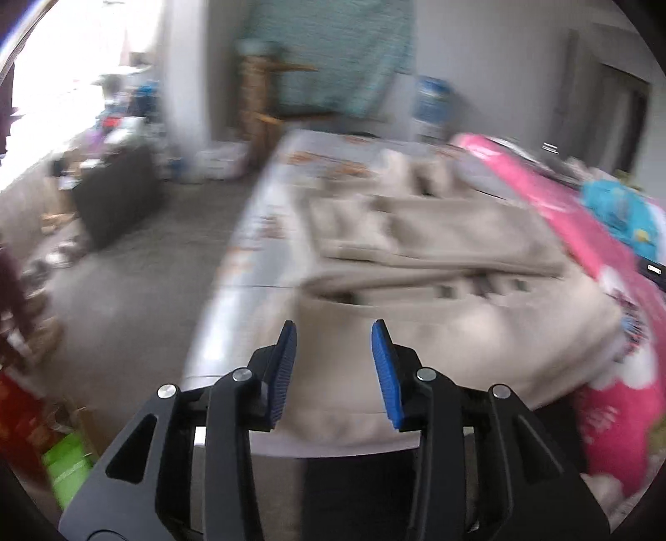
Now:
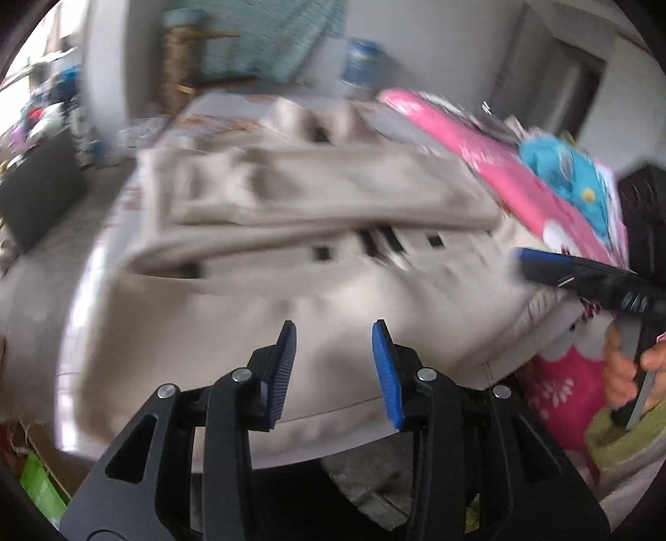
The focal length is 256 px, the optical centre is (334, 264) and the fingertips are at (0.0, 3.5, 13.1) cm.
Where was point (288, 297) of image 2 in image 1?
[431, 324]
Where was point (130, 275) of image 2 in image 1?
[307, 297]
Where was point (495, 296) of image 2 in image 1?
[562, 329]
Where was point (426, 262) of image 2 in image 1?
[515, 302]
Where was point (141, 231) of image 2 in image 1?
[295, 259]
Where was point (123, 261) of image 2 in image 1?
[295, 285]
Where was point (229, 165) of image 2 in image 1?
[360, 210]
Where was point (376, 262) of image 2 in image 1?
[484, 301]
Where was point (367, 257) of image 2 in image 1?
[477, 296]
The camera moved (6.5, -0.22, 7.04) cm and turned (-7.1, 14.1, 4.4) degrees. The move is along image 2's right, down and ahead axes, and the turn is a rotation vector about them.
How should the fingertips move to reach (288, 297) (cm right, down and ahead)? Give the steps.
In image 1: (431, 324)
Lens distortion: too large to triangulate
Depth ≈ 17.8 cm
Right of the camera = (x − centre x) × depth ÷ focal length = (288 − 334) × 17.8 ÷ 256 = -3.2 cm
Down from the camera = (y − centre y) × depth ÷ focal length = (297 − 264) × 17.8 ÷ 256 = 2.3 cm
Offset = (right, down, depth) − fingertips = (-3.2, 2.3, 17.8) − (0.0, 3.5, 13.1) = (-3.2, -1.2, 4.7) cm
Between the fingers? no
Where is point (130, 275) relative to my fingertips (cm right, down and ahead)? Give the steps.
In image 1: (307, 297)
Lens distortion: too large to triangulate
Depth ≈ 14.7 cm
Right of the camera ≈ -15.4 cm
Down from the camera ≈ 0.8 cm
Offset = (right, down, depth) − fingertips = (-15.4, 0.8, 14.7) − (0.0, 3.5, 13.1) = (-15.4, -2.7, 1.6) cm
Between the fingers? no
